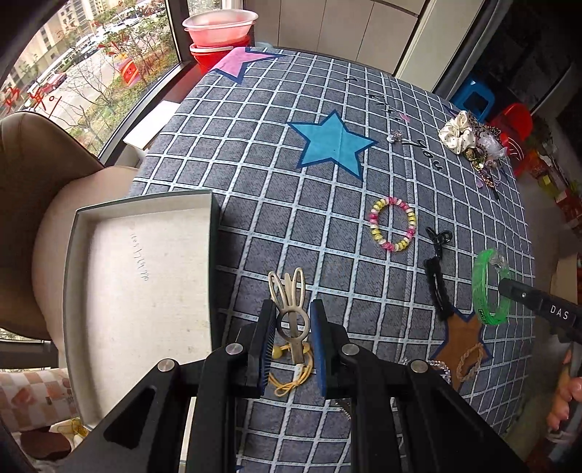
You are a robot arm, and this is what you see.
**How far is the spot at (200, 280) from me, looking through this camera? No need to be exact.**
Looks like 22cm.

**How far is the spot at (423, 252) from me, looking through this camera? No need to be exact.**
Looks like 25cm.

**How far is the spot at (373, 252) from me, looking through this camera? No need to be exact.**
Looks like 25cm.

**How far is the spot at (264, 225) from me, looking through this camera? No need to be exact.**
Looks like 24cm.

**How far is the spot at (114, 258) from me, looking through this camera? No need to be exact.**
Looks like 21cm.

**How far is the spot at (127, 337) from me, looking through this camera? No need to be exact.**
Looks like 19cm.

